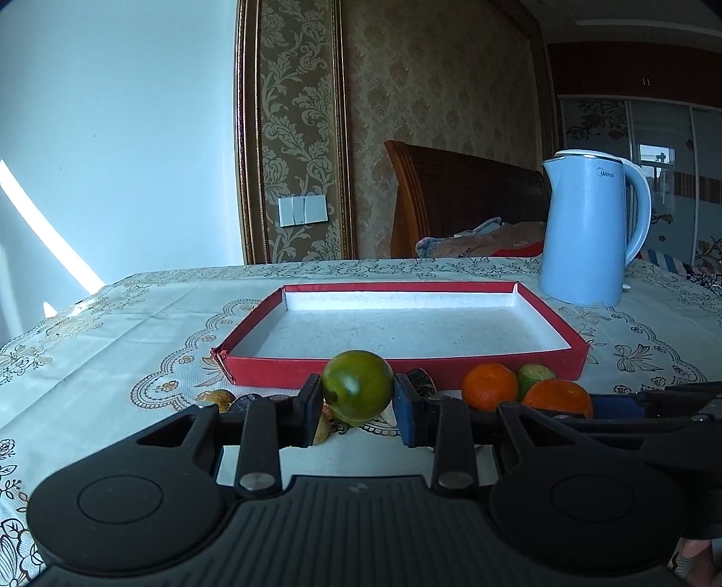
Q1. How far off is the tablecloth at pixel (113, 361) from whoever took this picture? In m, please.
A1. 0.312 m.

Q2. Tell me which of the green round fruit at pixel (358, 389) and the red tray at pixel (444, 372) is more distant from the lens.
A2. The red tray.

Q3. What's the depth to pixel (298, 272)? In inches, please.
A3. 25.5 in.

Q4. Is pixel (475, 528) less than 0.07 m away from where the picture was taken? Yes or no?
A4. Yes.

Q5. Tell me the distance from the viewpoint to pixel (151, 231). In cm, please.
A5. 81.8 cm.

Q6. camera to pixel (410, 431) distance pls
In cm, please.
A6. 10.3 cm.

